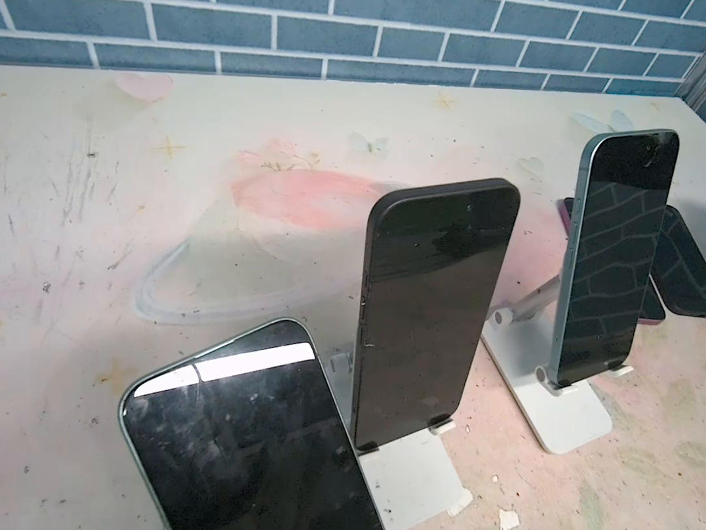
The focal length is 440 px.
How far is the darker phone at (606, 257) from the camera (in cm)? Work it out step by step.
Physical size ≈ 14.7 cm
Edge pixels: (579, 380), (634, 133)
Size in the image = √((634 − 579)² + (380 − 133)²) = 253 px
Depth = focal length × physical size ÷ size in the image = 440 × 14.7 ÷ 253 = 25.6 cm
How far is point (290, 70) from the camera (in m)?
0.541
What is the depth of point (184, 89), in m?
0.455
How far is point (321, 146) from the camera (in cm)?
45.6
